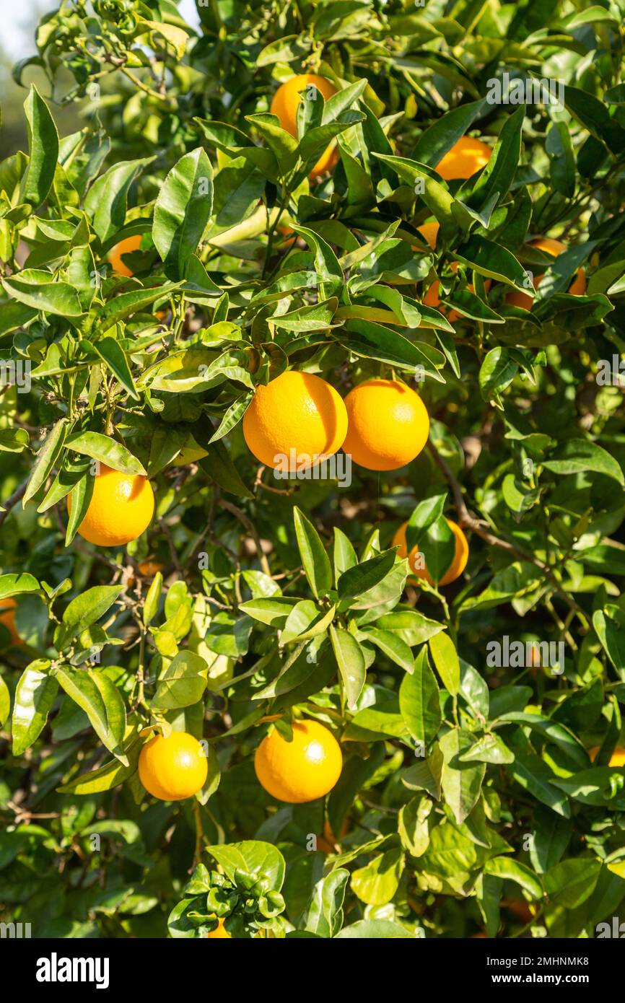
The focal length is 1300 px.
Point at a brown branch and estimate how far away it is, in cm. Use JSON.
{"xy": [494, 539], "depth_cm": 106.6}
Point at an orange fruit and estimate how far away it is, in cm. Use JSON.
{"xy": [290, 107], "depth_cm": 98.1}
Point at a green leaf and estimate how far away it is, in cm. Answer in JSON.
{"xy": [182, 211], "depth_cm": 88.6}
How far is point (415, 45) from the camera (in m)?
1.032
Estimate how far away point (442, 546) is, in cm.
101.9
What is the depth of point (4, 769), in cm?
122.2
